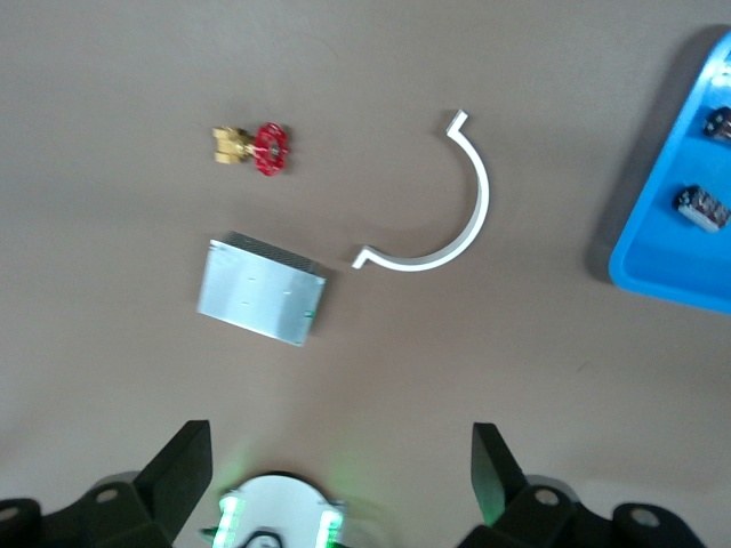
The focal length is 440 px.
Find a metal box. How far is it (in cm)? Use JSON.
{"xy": [263, 288], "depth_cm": 50.4}
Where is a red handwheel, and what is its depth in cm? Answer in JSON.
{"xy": [270, 143], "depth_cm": 43.3}
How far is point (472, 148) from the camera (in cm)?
43.8
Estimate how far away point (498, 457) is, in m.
0.125
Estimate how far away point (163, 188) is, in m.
0.500
